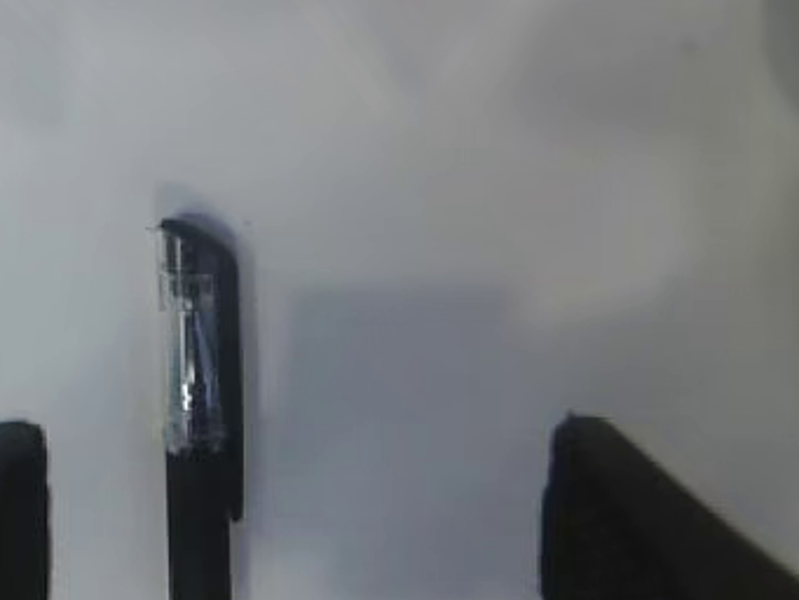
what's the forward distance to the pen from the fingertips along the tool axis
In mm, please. 64 mm.
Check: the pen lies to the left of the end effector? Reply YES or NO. YES
